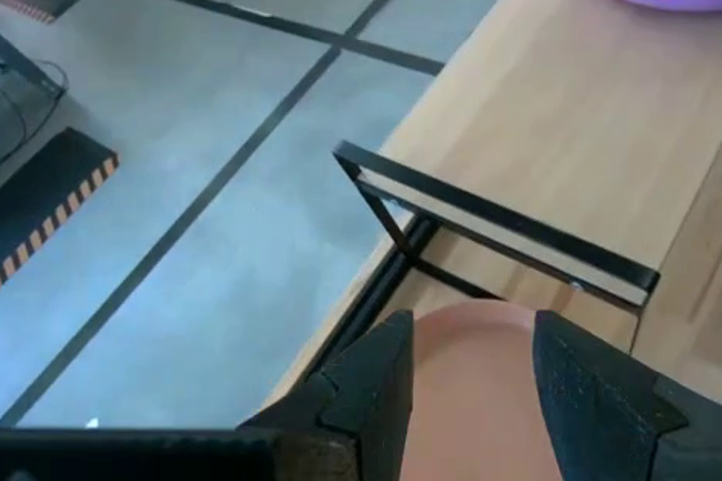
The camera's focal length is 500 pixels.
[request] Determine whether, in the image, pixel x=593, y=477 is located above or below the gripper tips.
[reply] Below
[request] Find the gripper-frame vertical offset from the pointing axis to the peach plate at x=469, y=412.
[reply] Down 7.9 inches
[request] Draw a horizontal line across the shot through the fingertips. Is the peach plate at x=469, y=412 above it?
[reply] No
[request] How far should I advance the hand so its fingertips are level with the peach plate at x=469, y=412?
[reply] Approx. 8.9 inches
